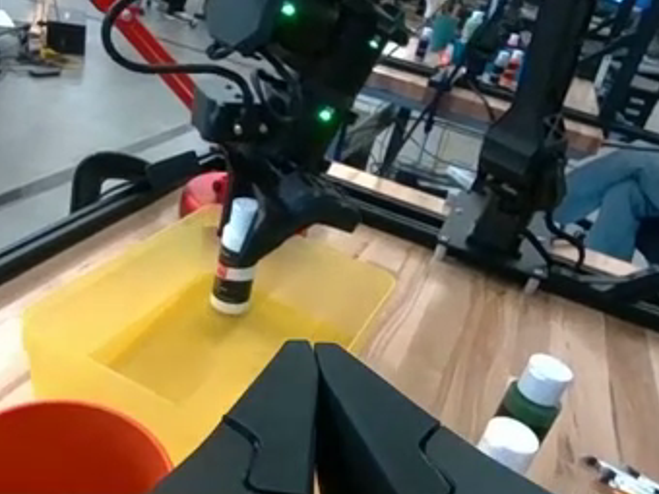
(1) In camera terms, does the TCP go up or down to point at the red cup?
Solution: Down.
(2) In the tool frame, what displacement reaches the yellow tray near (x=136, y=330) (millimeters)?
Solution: Left 104mm / down 159mm / forward 361mm.
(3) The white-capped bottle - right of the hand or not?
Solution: No.
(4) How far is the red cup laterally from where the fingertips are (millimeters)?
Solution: Left 98mm.
